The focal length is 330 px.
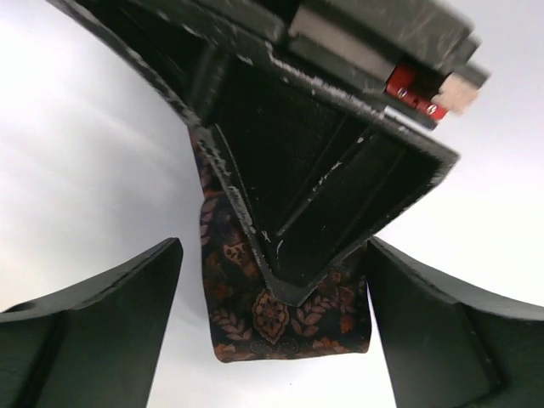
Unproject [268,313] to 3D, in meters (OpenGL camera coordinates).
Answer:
(-0.001, -0.043, -0.128)

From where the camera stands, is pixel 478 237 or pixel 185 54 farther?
pixel 478 237

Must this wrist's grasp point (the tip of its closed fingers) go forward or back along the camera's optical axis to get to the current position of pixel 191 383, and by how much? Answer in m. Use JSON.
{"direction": "forward", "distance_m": 0.025}

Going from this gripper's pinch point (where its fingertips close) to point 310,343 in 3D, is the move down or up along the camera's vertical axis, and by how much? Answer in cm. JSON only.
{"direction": "down", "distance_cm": 3.8}

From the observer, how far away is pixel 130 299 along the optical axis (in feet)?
0.323

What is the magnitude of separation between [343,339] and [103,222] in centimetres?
12.4

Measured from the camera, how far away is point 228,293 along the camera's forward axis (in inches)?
4.86

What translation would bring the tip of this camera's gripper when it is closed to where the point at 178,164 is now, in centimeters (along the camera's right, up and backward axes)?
(-4.2, 3.5, -0.9)

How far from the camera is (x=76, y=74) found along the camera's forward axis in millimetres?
154

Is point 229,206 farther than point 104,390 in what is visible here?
Yes

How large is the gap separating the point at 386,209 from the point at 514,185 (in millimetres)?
100

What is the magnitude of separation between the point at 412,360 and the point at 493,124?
0.376 ft

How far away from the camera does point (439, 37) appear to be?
70 mm

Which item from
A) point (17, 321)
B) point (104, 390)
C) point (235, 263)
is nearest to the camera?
point (17, 321)

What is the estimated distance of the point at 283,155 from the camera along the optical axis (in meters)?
0.093

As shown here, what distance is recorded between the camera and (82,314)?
0.075 m

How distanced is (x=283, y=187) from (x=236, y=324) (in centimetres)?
6.0

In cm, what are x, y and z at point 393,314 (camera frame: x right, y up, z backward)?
(4.2, -3.9, -11.3)

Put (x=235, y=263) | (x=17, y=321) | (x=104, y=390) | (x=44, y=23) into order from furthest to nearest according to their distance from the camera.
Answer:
(x=44, y=23) → (x=235, y=263) → (x=104, y=390) → (x=17, y=321)

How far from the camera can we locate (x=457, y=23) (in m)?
0.069

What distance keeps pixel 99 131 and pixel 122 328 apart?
4.00 inches

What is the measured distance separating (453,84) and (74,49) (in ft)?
0.517

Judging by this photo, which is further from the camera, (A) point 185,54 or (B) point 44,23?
(B) point 44,23

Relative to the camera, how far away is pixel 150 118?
155mm

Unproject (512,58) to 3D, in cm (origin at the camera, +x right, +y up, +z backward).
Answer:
(10.7, 6.3, -14.6)

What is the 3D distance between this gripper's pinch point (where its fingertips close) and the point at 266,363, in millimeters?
70

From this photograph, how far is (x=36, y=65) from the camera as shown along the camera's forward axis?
0.503 feet
